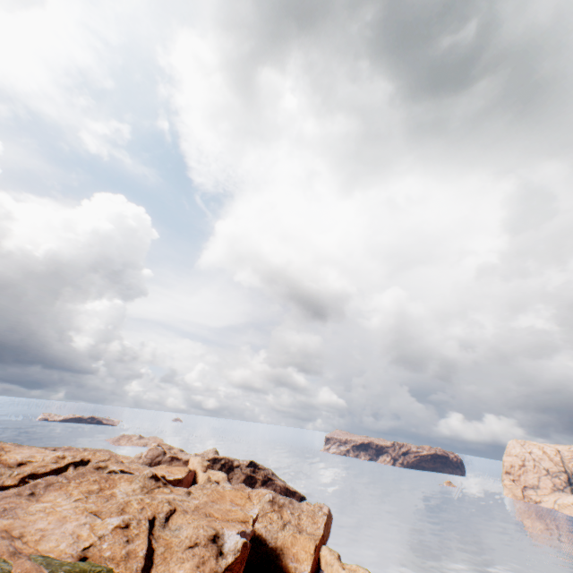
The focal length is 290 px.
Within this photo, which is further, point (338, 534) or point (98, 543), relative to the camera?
point (338, 534)

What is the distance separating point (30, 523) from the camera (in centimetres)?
3241

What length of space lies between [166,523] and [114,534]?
23.4 ft

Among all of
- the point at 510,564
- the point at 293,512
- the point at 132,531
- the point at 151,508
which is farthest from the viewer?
the point at 510,564

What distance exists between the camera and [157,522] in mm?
37844

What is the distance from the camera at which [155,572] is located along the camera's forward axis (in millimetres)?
30484

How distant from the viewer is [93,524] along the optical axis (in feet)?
114

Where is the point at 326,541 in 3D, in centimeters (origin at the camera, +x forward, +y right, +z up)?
(6094, 847, -5418)

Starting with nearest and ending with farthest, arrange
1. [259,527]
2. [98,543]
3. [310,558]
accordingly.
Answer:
1. [98,543]
2. [310,558]
3. [259,527]

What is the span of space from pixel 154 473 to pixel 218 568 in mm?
32000

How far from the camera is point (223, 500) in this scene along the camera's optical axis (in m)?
48.7

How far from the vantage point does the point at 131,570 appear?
28.4m

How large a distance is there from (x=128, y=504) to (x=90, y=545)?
804cm

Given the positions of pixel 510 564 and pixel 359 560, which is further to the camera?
pixel 510 564

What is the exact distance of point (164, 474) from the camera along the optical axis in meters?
70.9

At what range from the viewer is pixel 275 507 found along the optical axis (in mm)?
63250

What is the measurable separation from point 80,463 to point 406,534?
8489 centimetres

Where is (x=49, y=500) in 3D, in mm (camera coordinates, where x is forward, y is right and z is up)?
(41594, -34380, -31000)

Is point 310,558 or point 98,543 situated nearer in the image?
point 98,543

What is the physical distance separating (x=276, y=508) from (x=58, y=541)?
148 ft

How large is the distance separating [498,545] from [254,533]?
236ft

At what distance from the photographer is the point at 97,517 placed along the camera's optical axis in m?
36.5

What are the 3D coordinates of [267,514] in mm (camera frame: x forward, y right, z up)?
(61719, -4147, -49086)
